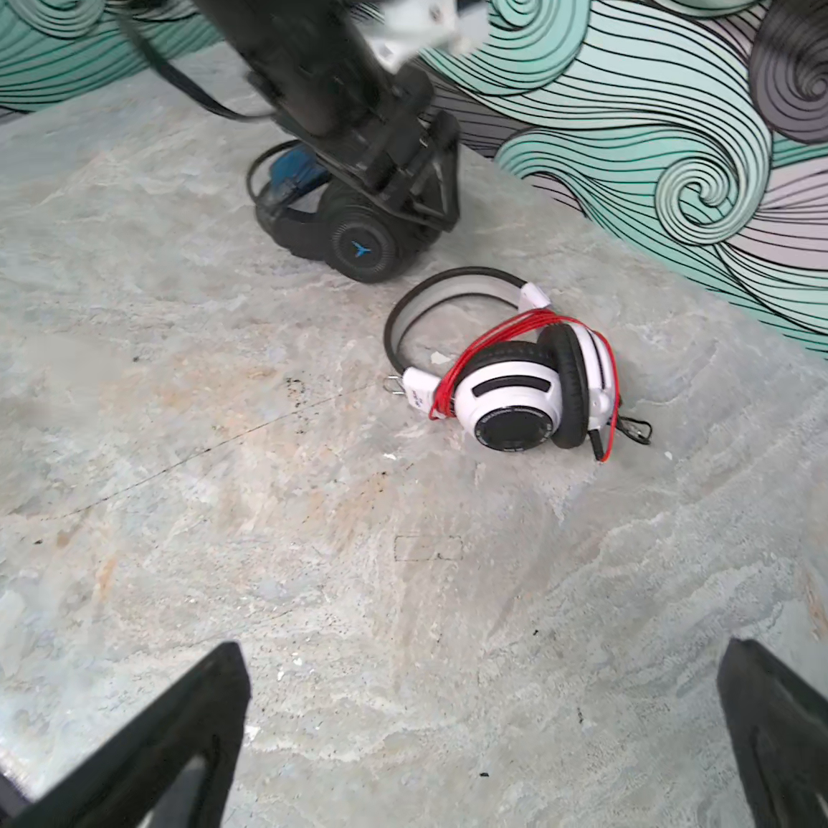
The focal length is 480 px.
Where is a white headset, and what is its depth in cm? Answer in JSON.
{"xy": [534, 390], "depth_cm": 38.5}
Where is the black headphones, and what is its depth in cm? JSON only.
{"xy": [348, 234], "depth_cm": 46.4}
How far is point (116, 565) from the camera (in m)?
0.349
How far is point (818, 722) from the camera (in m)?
0.072
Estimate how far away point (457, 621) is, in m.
0.372
